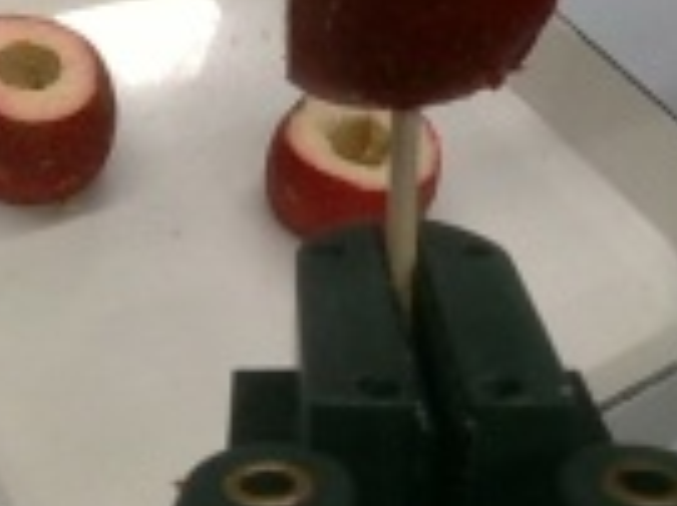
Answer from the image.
Q1. How much is the distance from pixel 228,12 to pixel 122,443, in mm? Use a full sentence.
A1. The distance separating pixel 228,12 and pixel 122,443 is roughly 109 mm.

Q2. What is the distance between the camera and pixel 624,122, in mm? Use a full sentence.
A2. The distance between the camera and pixel 624,122 comes out to 220 mm.

Q3. What's the depth of pixel 27,503 in this frame, in mm? Use a full sentence.
A3. The distance between the camera and pixel 27,503 comes out to 145 mm.

Q4. Please report the distance between the lens and pixel 559,102. (in mm) Use a full sentence.
A4. The camera sees pixel 559,102 at a depth of 229 mm.

Q5. If I'm looking through this camera, how far away is pixel 248,197, in mm? Use a full sentence.
A5. Pixel 248,197 has a depth from the camera of 195 mm.

Q6. depth from camera for pixel 438,258
(in mm) Use a full sentence.
A6. Relative to the camera, pixel 438,258 sits at a depth of 86 mm.

Q7. Which of these is closer to the viewer: pixel 228,12 or pixel 122,443? Use a full sentence.
A7. Of pixel 228,12 and pixel 122,443, the one in front from the camera's view is pixel 122,443.

Q8. Find the distance between pixel 248,197 and pixel 624,122. (in mm) Use a full sentence.
A8. Pixel 624,122 lies at a distance from pixel 248,197 of about 79 mm.

